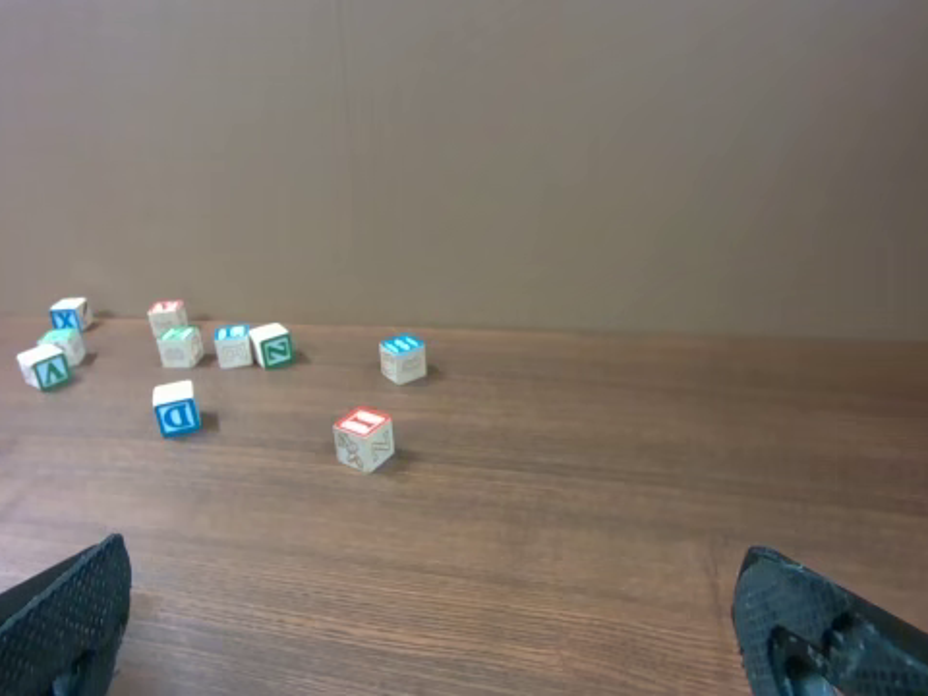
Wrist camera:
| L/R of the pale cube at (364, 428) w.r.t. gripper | left |
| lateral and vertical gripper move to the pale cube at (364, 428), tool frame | 4.8 cm to the left and 15.3 cm down |
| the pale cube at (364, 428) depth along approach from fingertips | 28.6 cm |
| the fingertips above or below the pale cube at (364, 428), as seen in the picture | below |
